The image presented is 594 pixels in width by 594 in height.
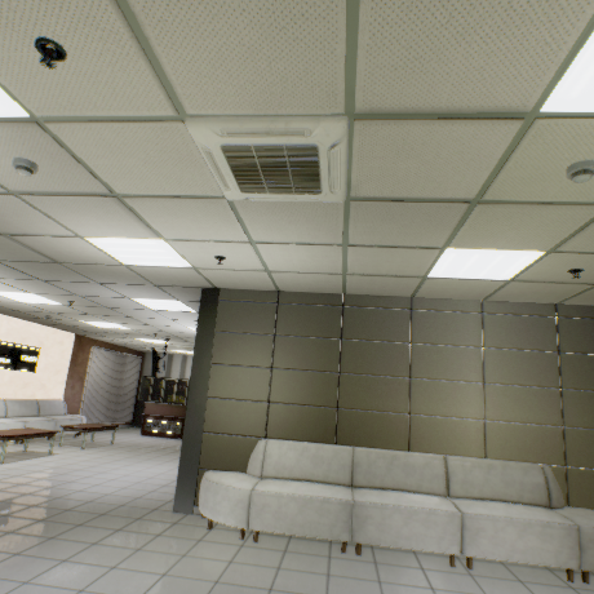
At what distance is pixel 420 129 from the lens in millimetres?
2505

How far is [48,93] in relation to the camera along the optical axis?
2427 millimetres

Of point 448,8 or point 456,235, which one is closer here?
point 448,8

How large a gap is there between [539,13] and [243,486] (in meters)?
5.03

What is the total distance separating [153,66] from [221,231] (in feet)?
7.02

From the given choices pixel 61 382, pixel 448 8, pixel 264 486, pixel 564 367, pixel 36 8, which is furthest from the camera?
pixel 61 382

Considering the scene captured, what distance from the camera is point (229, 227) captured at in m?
4.15

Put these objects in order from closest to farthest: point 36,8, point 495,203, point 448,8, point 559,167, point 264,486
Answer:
point 448,8, point 36,8, point 559,167, point 495,203, point 264,486

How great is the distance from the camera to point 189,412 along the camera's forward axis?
6041 millimetres

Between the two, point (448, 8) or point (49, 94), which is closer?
point (448, 8)

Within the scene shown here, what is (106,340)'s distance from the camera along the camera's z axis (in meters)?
15.1

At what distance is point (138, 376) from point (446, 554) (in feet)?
52.1

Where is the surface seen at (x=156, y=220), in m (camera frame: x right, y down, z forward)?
(-1.39, -0.76, 4.09)

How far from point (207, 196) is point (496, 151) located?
2.23 meters

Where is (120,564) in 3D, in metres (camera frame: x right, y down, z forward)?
(-1.69, 2.57, 3.86)

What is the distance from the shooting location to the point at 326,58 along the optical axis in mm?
2048

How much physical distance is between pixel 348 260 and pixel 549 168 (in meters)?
2.33

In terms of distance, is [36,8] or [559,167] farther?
[559,167]

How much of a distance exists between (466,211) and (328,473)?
376cm

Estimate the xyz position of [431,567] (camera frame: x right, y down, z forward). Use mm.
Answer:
(1474, 2965, 4459)

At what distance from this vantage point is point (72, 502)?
5.75m

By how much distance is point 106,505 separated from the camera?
576cm

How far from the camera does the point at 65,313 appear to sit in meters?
9.92
